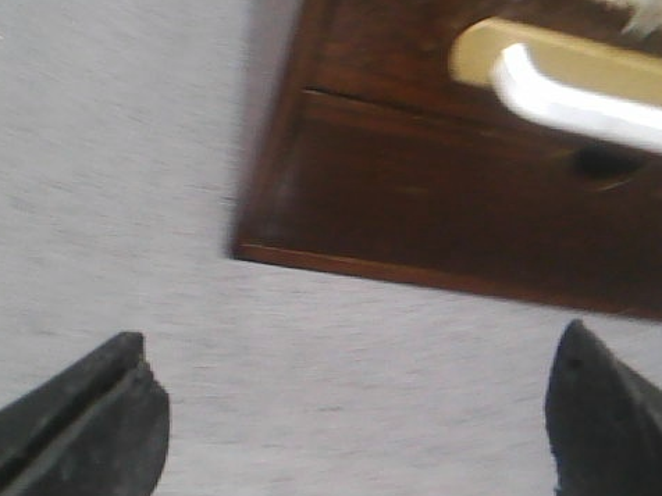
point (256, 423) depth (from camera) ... 313 millimetres
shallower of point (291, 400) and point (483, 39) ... point (483, 39)
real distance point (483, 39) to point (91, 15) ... 324 millimetres
